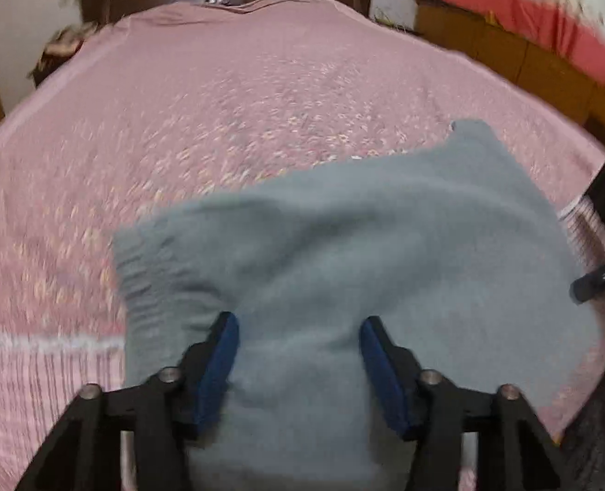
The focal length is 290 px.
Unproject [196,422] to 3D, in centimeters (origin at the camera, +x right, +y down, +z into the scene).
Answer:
(-2.6, 4.4, 5.7)

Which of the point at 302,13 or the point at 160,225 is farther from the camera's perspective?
the point at 302,13

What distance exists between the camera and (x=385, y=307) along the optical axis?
5.19 inches

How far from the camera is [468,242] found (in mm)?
157

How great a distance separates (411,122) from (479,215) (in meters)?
0.203

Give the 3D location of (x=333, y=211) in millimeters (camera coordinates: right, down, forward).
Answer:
(18, -19, 162)

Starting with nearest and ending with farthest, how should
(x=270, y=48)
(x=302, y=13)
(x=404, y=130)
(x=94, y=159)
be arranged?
(x=94, y=159) < (x=404, y=130) < (x=270, y=48) < (x=302, y=13)

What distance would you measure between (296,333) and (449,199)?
140mm

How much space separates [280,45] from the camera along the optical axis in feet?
1.687

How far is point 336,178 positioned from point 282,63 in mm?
362

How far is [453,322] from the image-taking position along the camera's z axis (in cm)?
12.8

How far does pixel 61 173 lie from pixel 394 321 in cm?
31.3

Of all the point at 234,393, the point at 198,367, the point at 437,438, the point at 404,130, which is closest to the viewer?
the point at 437,438

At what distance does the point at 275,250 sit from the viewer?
0.147 meters

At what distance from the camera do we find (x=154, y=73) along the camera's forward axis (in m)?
0.393

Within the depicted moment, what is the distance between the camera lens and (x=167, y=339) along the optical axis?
0.115 m

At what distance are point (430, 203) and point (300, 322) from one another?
0.118m

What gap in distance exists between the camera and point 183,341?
0.115 m

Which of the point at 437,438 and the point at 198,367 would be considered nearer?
the point at 437,438

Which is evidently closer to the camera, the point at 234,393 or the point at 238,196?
the point at 234,393

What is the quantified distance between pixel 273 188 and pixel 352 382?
0.397 ft

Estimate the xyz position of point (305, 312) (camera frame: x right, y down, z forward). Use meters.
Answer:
(0.001, 0.031, 0.128)

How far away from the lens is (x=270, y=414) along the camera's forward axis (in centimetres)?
10.0
